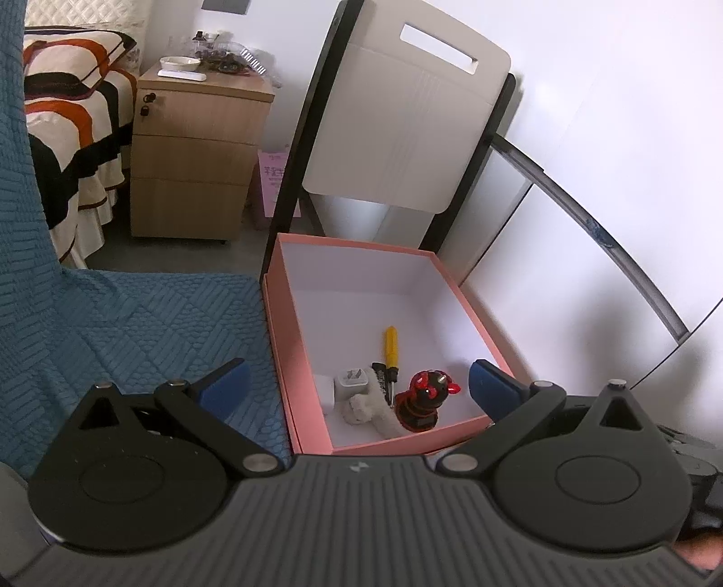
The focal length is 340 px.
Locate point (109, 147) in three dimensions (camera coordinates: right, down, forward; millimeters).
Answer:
(-688, -370, 672)

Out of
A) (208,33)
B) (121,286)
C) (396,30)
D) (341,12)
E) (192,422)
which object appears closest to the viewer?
(192,422)

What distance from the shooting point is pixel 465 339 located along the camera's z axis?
0.549 metres

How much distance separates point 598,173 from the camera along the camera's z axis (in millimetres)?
399

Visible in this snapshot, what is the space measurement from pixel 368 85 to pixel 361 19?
3.98 inches

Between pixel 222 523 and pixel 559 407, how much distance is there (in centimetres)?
8.5

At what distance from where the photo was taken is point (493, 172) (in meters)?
0.569

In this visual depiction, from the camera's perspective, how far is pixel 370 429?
1.433 feet

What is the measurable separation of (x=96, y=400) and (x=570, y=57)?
69.4 cm

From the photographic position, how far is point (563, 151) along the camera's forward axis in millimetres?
449

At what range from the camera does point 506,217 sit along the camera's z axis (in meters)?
0.554

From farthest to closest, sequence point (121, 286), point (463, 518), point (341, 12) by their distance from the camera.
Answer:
point (121, 286)
point (341, 12)
point (463, 518)

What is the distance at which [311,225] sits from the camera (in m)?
1.373

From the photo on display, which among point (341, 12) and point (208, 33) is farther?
point (208, 33)

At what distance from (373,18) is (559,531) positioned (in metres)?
0.512

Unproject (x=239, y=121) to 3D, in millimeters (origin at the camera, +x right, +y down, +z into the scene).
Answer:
(-360, -474, 863)

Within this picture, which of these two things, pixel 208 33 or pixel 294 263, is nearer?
pixel 294 263

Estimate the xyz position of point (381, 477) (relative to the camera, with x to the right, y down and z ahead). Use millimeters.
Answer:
(4, 36, 56)

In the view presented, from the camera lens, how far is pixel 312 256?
55.1 centimetres

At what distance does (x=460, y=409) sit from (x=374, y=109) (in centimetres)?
49.1

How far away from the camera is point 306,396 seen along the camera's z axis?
1.103 ft

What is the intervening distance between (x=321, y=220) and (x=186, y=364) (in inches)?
41.57

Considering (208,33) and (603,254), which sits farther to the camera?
(208,33)
